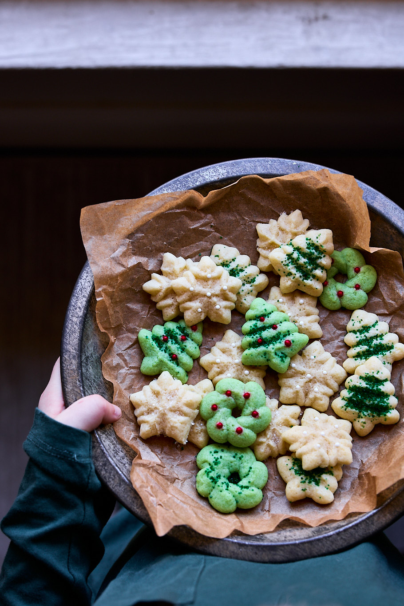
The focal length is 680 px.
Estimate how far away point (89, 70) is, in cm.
43.3
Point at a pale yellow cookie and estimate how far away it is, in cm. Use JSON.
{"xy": [367, 398], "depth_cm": 38.5}
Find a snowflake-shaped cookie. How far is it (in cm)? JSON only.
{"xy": [166, 408], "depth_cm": 37.7}
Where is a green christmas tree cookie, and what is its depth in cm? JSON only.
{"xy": [269, 337], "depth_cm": 38.8}
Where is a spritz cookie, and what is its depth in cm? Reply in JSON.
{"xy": [311, 378], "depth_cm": 39.3}
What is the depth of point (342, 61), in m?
0.431
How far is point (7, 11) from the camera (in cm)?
42.8
